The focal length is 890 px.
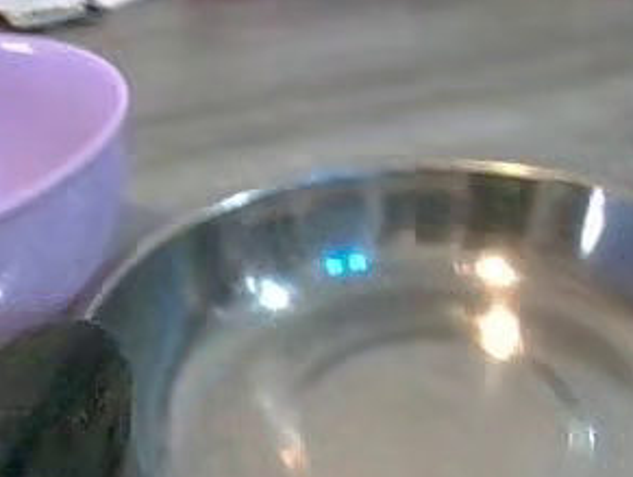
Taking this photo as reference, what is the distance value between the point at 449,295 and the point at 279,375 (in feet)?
0.165

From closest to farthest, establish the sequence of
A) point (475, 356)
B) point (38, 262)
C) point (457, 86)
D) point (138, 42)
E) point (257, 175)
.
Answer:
point (38, 262) < point (475, 356) < point (257, 175) < point (457, 86) < point (138, 42)

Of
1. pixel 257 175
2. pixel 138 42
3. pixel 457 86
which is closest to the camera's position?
pixel 257 175

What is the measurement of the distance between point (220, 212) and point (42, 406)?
0.484 ft

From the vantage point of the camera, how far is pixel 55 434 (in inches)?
3.07

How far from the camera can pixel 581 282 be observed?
0.222m

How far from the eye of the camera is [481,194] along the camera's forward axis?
0.237 metres

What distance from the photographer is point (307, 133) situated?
13.93 inches

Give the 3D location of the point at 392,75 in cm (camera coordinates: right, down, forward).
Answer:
(3.4, -7.3, 40.5)

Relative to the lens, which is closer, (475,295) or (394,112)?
(475,295)

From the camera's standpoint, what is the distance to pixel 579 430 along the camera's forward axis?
0.191m

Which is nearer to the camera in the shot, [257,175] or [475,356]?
[475,356]

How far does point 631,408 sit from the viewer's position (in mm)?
193

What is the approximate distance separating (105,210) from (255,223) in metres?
0.048

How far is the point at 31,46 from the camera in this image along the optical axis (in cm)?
25.3

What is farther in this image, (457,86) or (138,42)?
(138,42)

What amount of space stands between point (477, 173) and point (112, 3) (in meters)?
0.349

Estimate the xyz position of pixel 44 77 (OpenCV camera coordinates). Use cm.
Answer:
(-7.5, -4.4, 25.1)

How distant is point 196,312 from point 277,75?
22.5cm

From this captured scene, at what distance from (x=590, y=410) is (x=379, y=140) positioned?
17.0 cm

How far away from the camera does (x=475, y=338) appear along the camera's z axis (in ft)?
0.715

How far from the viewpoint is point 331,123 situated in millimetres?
361

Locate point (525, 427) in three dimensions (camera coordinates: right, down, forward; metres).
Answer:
(0.047, 0.042, 0.194)
